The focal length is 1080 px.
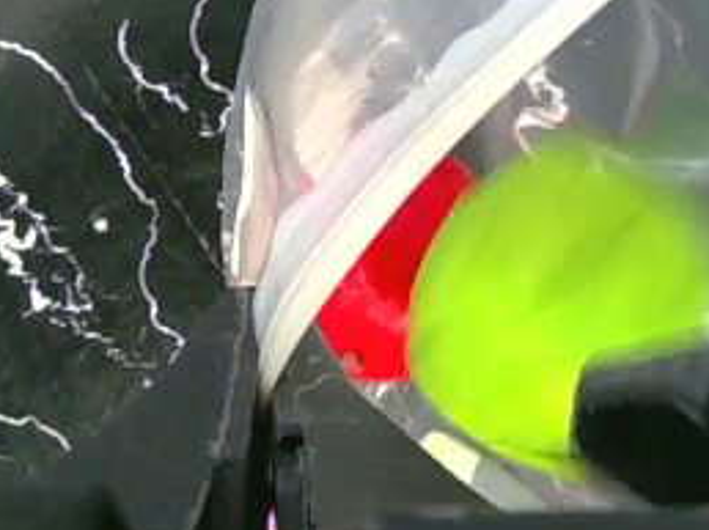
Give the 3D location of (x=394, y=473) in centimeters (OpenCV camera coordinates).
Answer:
(0.3, 1.7, 8.8)

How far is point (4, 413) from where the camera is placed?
39.6 centimetres

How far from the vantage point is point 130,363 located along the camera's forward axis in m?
0.39

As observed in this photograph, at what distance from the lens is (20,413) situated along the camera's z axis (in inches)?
15.56

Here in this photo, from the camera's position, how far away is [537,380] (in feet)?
0.78

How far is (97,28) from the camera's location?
383mm

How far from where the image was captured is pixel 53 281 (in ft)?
1.28

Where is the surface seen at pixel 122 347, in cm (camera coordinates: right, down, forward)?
(-8.5, 3.0, 38.9)

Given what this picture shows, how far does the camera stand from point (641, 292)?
239 millimetres

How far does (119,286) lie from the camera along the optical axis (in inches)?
15.28

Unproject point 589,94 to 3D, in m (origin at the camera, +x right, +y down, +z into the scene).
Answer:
(0.078, -0.057, 0.360)

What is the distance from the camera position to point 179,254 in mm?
385
